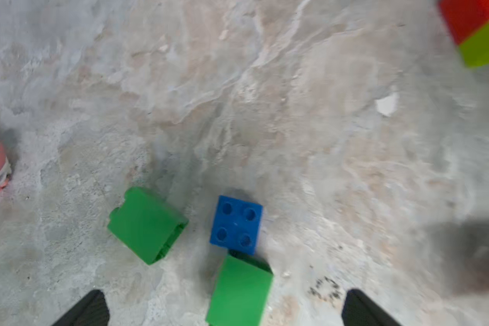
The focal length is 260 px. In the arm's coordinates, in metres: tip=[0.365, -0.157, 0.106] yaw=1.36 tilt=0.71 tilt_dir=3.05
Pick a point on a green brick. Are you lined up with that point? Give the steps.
Green brick: at (145, 224)
Going straight down, the gripper lands at: (236, 262)
Error right in the picture ≈ -0.060 m
Error up in the picture ≈ 0.022 m
Picture right, in the arm's axes = (cos(yaw), sin(yaw)) = (cos(1.36), sin(1.36)) = (0.209, 0.978)
Picture up, in the arm's axes = (-sin(yaw), cos(yaw)) = (-0.978, 0.209)
Move = error right · picture right + error up · picture up = -0.060 · (0.209, 0.978) + 0.022 · (-0.978, 0.209) = (-0.034, -0.054) m
New position = tip + move = (0.365, -0.157) + (-0.034, -0.054) = (0.331, -0.211) m
Length of the move = √((-0.034)² + (-0.054)²) = 0.064 m
Lined up (within 0.02 m)? 0.064 ≥ 0.02, so no
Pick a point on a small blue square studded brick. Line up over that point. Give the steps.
Small blue square studded brick: at (235, 227)
Going straight down, the gripper lands at: (236, 262)
Error right in the picture ≈ 0.000 m
Error up in the picture ≈ 0.019 m
Picture right, in the arm's axes = (cos(yaw), sin(yaw)) = (cos(1.36), sin(1.36)) = (0.209, 0.978)
Picture up, in the arm's axes = (-sin(yaw), cos(yaw)) = (-0.978, 0.209)
Move = error right · picture right + error up · picture up = 0.000 · (0.209, 0.978) + 0.019 · (-0.978, 0.209) = (-0.019, 0.004) m
New position = tip + move = (0.365, -0.157) + (-0.019, 0.004) = (0.346, -0.153) m
Length of the move = √((-0.019)² + 0.004²) = 0.019 m
Already lined up (within 0.02 m)? 0.019 < 0.02, so yes
